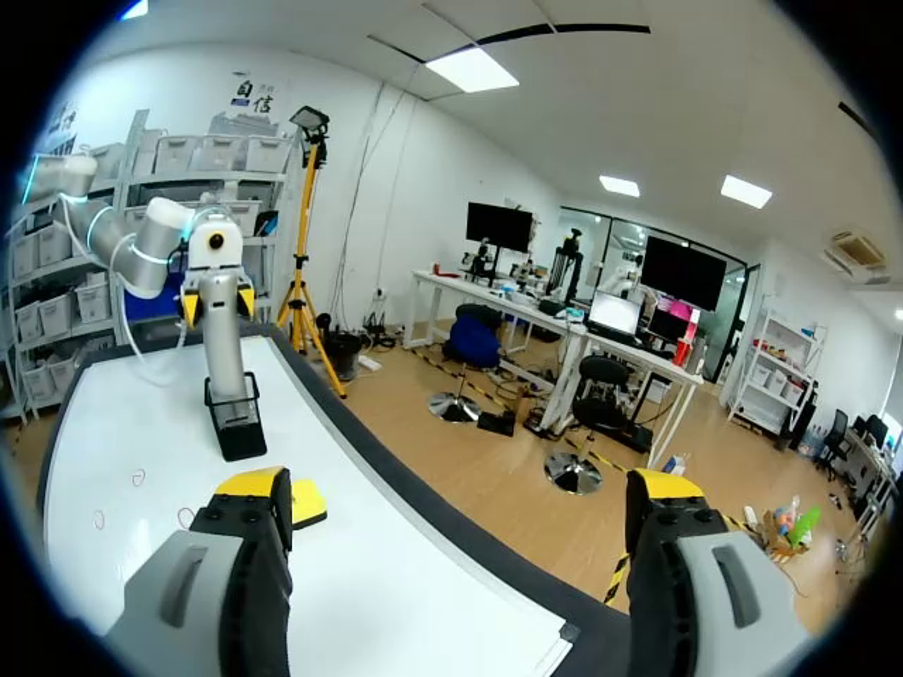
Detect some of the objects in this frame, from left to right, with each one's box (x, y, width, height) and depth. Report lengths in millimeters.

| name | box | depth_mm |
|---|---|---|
| white storage bin | [246, 137, 45, 36] | 1278 |
| yellow tripod | [277, 140, 70, 259] | 1668 |
| black monitor | [466, 202, 66, 50] | 2358 |
| black office chair | [545, 355, 84, 140] | 1536 |
| black monitor | [641, 237, 86, 73] | 1518 |

